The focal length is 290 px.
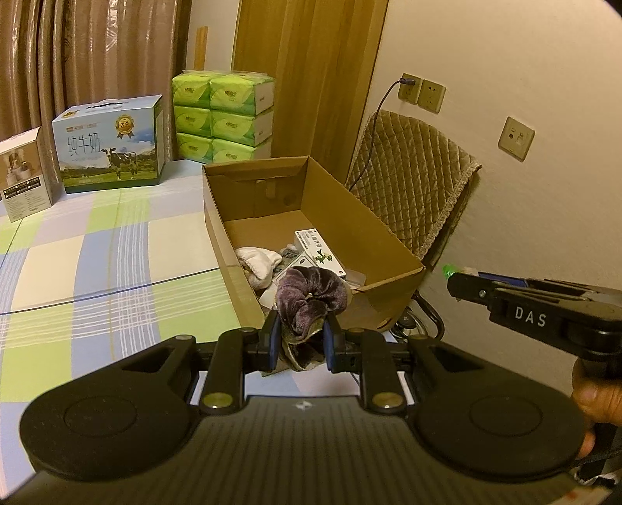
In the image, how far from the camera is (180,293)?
0.412 m

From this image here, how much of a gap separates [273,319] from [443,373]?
0.251 feet

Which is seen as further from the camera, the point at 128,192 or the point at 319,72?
the point at 319,72

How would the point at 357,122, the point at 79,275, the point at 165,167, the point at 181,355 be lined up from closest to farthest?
the point at 181,355, the point at 79,275, the point at 165,167, the point at 357,122

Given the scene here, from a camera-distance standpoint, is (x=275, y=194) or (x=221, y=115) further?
(x=221, y=115)

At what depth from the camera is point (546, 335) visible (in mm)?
108

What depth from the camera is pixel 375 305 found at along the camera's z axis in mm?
333

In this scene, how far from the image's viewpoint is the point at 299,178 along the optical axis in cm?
57.1

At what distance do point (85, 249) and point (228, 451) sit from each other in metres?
0.560

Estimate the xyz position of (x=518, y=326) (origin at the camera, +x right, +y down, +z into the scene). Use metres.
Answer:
(0.119, 0.044, 0.125)

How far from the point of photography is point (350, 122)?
972 millimetres

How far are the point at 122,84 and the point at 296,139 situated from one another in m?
0.984

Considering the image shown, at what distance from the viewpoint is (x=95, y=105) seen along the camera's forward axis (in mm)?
502

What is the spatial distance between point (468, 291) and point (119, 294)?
1.494ft

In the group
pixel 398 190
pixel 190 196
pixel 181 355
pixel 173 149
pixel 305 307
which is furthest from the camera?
pixel 398 190

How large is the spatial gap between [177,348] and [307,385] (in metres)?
0.287

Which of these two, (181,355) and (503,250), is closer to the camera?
(181,355)

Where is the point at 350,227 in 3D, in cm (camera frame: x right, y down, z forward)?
(7.6, -3.4, 47.1)

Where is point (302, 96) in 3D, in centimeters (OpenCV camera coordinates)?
(-0.5, -46.6, 81.1)

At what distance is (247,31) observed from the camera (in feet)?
1.957

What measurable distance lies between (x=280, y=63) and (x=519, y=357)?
1097mm

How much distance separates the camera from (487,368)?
6.6 cm

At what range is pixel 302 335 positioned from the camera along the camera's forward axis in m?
0.139
